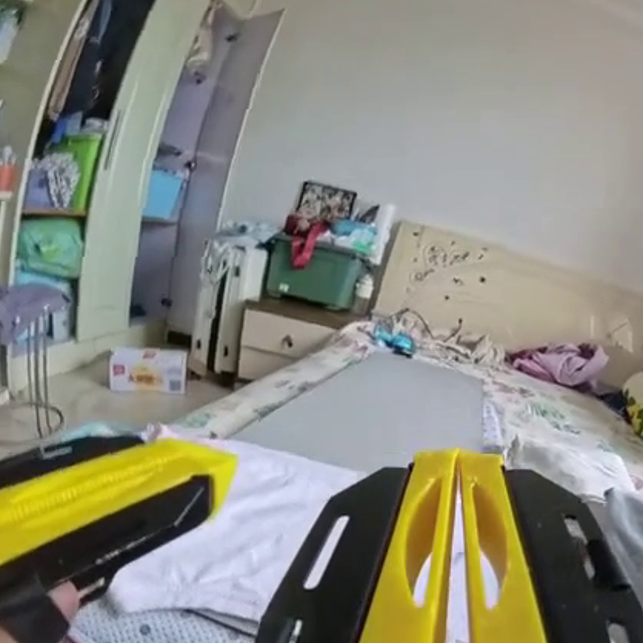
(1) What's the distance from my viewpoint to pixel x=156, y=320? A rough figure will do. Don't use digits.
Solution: Two hundred ninety-four centimetres
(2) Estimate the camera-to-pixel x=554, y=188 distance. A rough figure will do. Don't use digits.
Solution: Two hundred twenty-one centimetres
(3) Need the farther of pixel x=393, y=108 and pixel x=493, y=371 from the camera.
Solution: Pixel x=393, y=108
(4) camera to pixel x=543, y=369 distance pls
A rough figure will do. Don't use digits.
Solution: One hundred ninety-six centimetres
